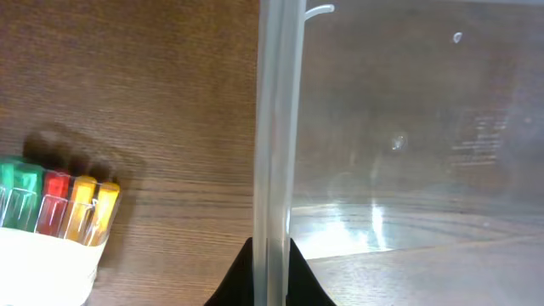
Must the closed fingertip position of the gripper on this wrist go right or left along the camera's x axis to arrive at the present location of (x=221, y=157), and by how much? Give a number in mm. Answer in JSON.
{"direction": "left", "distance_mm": 34}

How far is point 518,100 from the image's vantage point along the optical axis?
0.631 feet

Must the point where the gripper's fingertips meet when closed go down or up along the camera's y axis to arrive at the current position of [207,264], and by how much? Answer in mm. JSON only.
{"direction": "down", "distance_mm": 52}

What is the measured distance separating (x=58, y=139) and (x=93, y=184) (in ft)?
0.117

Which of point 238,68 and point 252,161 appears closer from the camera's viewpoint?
point 238,68

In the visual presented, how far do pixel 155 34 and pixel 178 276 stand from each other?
0.174 m

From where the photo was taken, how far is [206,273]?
216 mm

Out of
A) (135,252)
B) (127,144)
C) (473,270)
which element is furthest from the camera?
(473,270)

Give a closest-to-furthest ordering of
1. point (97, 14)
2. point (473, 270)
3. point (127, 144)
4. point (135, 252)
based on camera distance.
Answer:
point (97, 14) → point (127, 144) → point (135, 252) → point (473, 270)

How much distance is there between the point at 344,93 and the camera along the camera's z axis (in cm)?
17.9

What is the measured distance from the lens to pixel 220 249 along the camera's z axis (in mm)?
210

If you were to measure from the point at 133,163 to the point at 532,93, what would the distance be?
0.279m

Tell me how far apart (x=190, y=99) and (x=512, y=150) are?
0.236 meters

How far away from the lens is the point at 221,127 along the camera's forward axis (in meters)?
0.180

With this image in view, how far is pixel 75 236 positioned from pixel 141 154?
6.3 centimetres

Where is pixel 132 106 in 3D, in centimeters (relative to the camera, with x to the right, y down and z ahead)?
(-8.7, -2.9, 17.0)

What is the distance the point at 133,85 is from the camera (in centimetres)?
16.6

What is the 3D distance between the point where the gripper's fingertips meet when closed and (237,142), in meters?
0.100

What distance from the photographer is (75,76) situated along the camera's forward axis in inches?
6.37

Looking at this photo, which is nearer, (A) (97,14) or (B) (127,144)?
(A) (97,14)

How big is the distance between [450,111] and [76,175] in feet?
0.847

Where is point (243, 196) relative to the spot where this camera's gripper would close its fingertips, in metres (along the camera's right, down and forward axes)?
(-0.020, -0.003, 0.102)

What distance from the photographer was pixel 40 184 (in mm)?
163

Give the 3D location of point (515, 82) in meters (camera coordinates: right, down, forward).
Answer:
(0.167, -0.049, 0.188)

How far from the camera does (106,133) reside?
0.571ft

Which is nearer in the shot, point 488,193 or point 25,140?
point 25,140

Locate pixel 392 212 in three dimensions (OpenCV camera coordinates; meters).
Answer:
(0.092, 0.045, 0.213)
